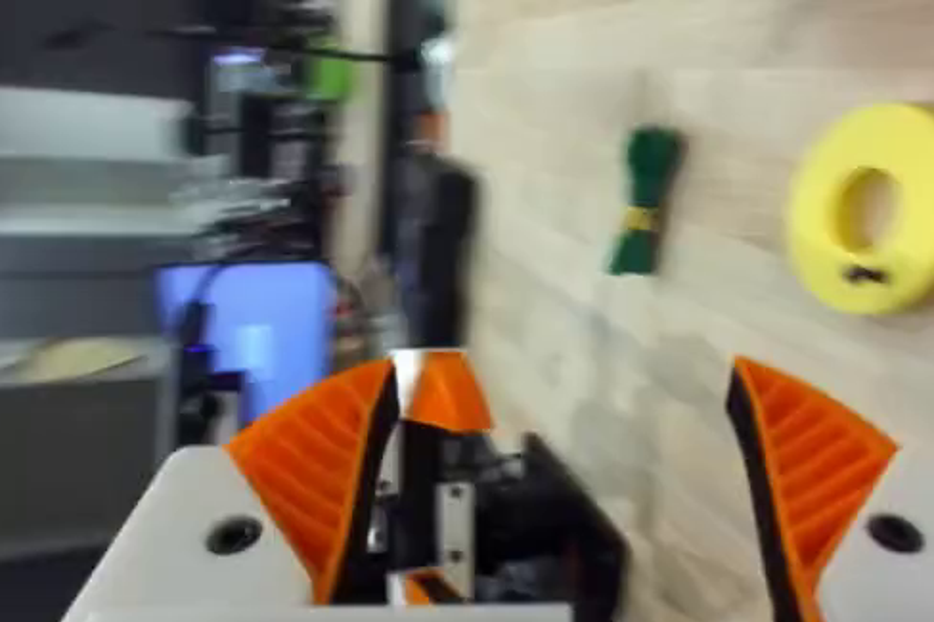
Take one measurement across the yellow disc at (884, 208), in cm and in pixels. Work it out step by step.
Real size: about 8.7 cm
Edges: (884, 104), (884, 312)
Size in the image = 312 - 104 = 208 px
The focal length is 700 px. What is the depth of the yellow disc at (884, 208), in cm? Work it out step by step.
Distance = focal length * real size / size in the image = 700 * 8.7 / 208 = 29.3 cm
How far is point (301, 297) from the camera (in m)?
1.639
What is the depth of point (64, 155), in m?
4.117
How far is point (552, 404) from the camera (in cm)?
65.7
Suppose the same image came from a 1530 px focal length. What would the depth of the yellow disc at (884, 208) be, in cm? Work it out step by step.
Distance = focal length * real size / size in the image = 1530 * 8.7 / 208 = 64.0 cm
